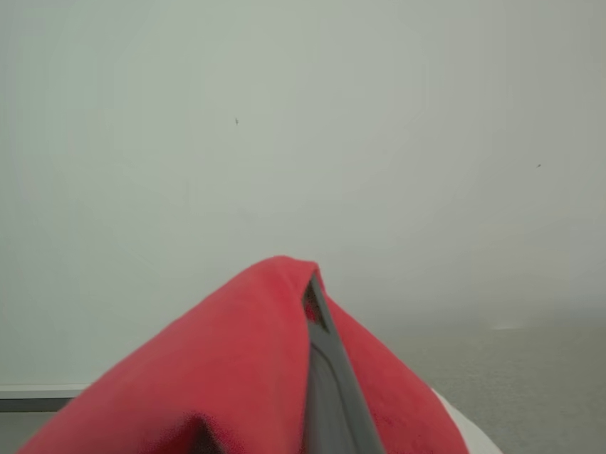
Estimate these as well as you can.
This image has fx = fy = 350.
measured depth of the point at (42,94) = 53 cm
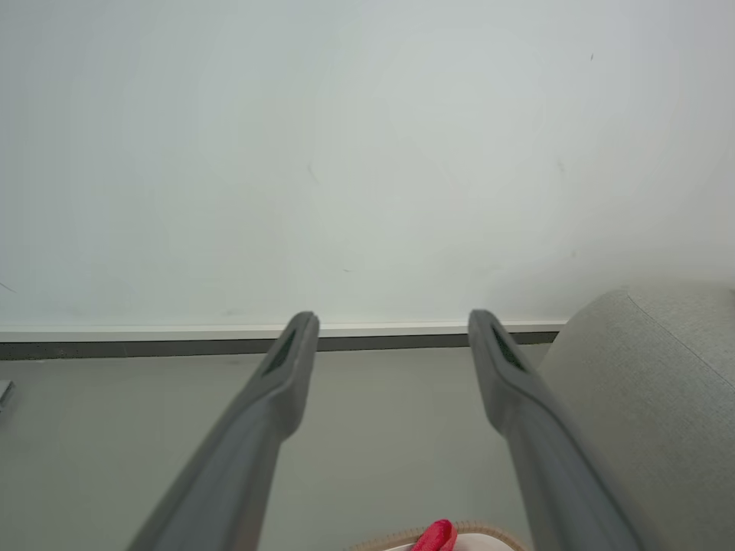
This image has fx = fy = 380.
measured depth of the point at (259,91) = 51 cm
